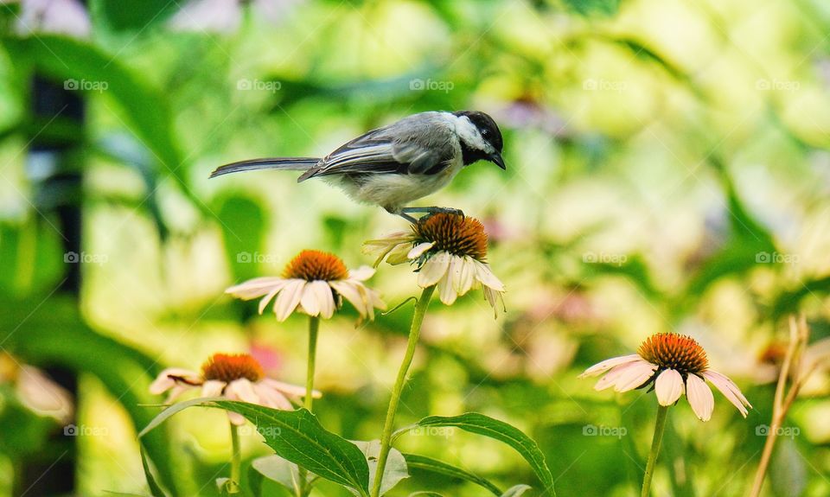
Question: What would you say the width of the small bird near (399,160) is? Answer in cm. Reply in plain English.
Answer: That'd be about 4.8 cm.

Question: how big is the echinacea flower near (669,374) lengthwise
Answer in cm. Reply in plain English.
Answer: Maybe 6.2 cm.

Question: The echinacea flower near (669,374) and the small bird near (399,160): which one is nearer to the camera? Reply in plain English.
Answer: Should be the echinacea flower.

Question: Figure out the length of the small bird near (399,160). Answer in cm. Reply in plain English.
Answer: I make the small bird near (399,160) about 14.3 cm.

